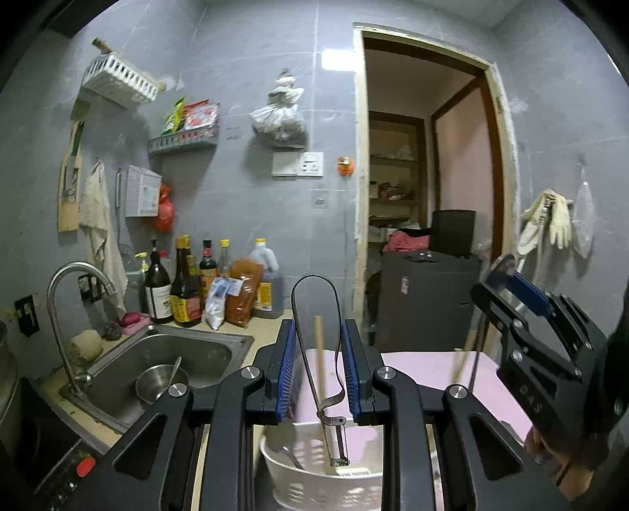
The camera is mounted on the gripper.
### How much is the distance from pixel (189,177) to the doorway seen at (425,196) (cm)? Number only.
186.8

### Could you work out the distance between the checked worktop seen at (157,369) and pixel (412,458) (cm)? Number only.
Can't see any checked worktop.

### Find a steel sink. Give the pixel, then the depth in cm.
(196,349), 59.4cm

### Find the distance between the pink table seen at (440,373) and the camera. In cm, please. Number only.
44.7

